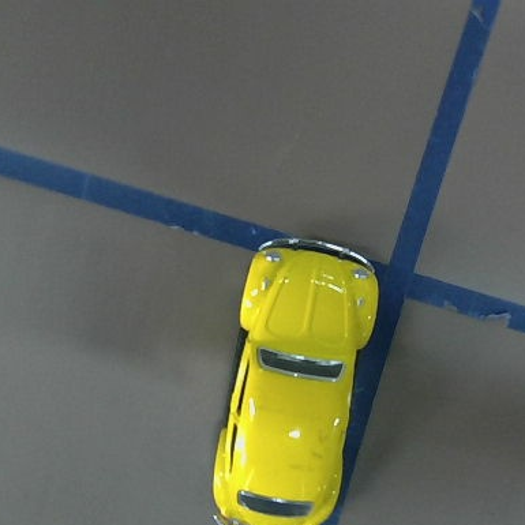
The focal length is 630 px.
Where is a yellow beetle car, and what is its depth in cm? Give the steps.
Pixel: (310, 300)
Edges: (233, 382), (349, 401)
Size in the image = √((349 − 233)² + (401 − 382)²) = 118 px
Actual size ≈ 3.7 cm
Distance from the camera = focal length × actual size / size in the image = 630 × 3.7 / 118 = 19.8 cm
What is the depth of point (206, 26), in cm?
21.1
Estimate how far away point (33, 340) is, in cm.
22.1
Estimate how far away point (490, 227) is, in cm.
22.3
